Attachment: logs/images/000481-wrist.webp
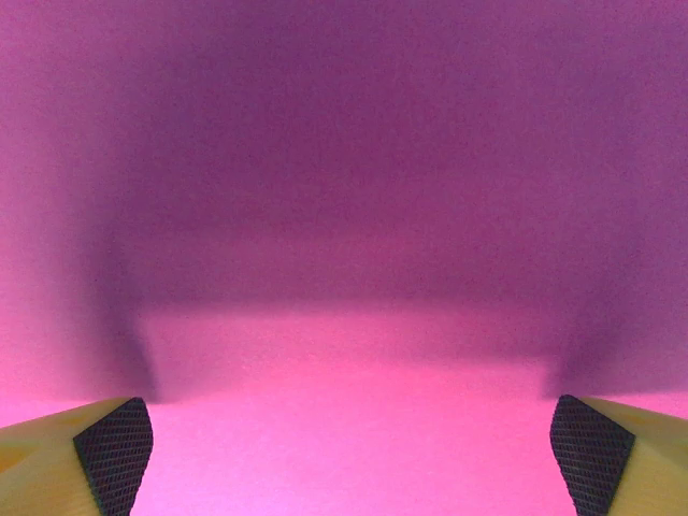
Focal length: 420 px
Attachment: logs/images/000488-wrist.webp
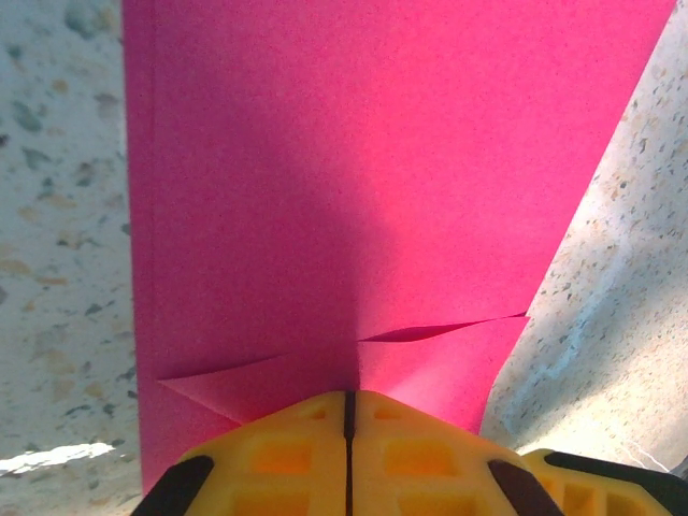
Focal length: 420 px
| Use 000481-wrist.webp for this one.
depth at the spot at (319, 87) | 3 inches. |
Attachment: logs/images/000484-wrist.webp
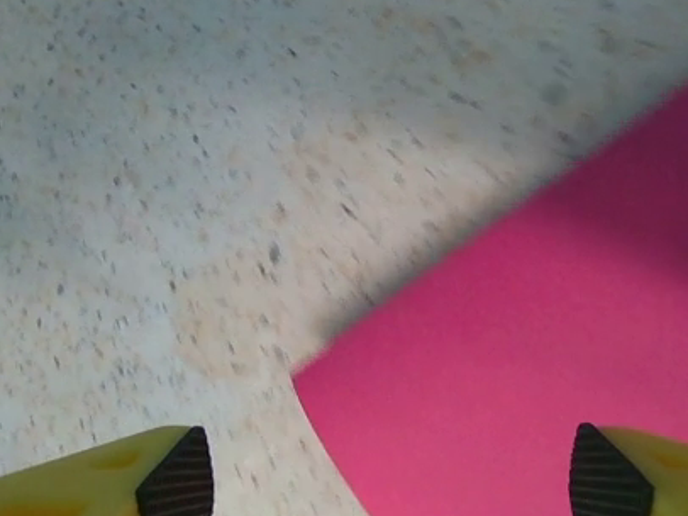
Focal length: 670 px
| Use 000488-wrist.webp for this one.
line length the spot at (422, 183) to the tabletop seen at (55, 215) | 2 inches. |
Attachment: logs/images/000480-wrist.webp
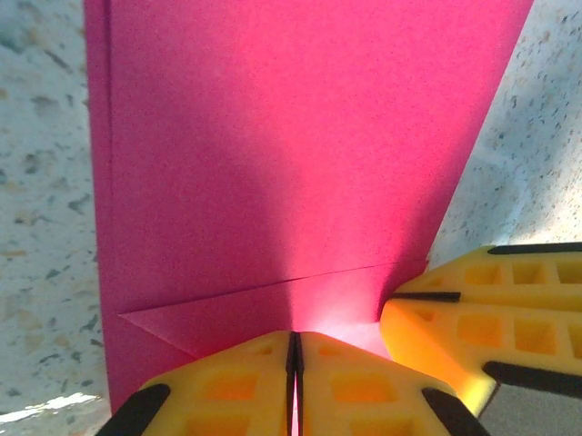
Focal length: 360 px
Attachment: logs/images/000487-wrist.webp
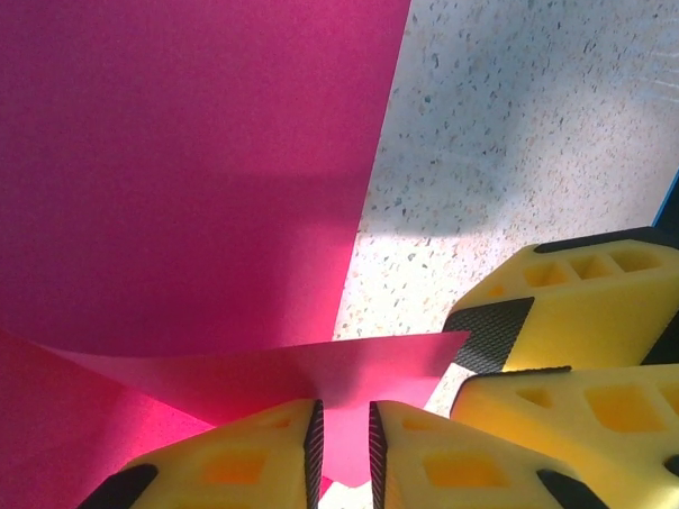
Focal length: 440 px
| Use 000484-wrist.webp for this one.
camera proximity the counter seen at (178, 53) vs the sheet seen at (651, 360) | The sheet. |
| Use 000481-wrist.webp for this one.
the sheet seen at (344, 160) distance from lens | 3 inches. |
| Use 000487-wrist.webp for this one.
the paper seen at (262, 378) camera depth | 3 inches. |
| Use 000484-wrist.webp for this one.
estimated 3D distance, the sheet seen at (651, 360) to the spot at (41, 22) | 8 inches. |
